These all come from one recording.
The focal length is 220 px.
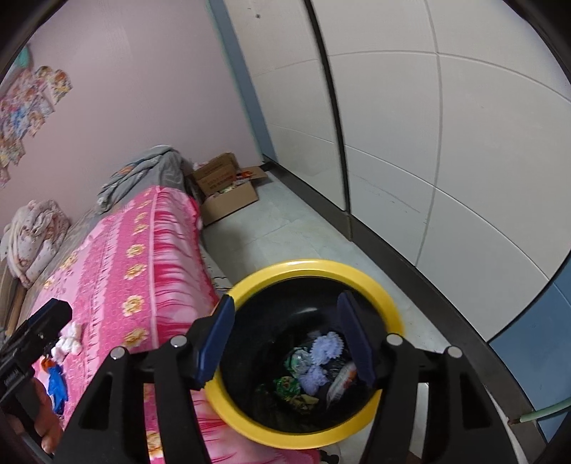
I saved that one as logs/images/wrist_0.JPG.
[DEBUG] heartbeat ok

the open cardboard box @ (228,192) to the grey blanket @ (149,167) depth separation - 320 mm.
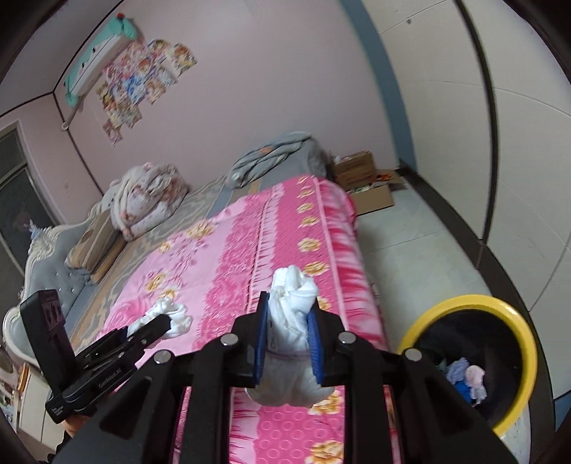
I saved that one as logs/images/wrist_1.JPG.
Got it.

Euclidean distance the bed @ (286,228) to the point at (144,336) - 480 mm.
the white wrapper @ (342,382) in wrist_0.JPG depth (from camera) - 349 mm.
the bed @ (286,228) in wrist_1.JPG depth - 604 mm.
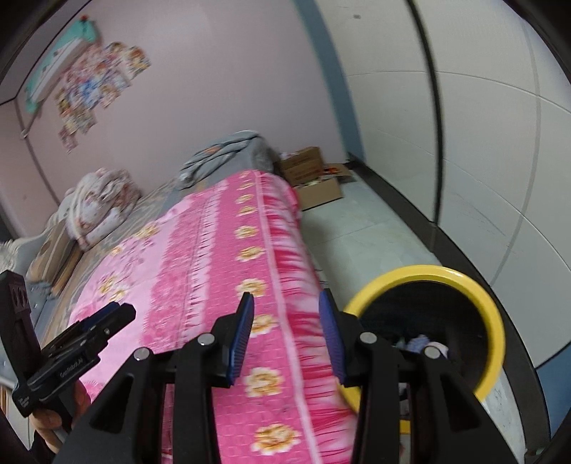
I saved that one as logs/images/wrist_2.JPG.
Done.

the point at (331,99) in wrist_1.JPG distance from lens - 1337 mm.
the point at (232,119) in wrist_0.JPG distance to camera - 1476 mm.
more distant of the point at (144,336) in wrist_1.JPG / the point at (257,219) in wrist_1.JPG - The point at (257,219) in wrist_1.JPG.
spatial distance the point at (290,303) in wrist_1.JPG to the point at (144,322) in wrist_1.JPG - 193 mm.
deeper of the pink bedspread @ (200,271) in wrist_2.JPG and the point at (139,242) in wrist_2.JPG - The point at (139,242) in wrist_2.JPG.
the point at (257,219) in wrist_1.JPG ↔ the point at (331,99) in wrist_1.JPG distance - 1251 mm.
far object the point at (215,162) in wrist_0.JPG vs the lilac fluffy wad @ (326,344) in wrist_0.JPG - The point at (215,162) in wrist_0.JPG.
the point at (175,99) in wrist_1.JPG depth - 1349 mm.
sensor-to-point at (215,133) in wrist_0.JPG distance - 1490 mm.
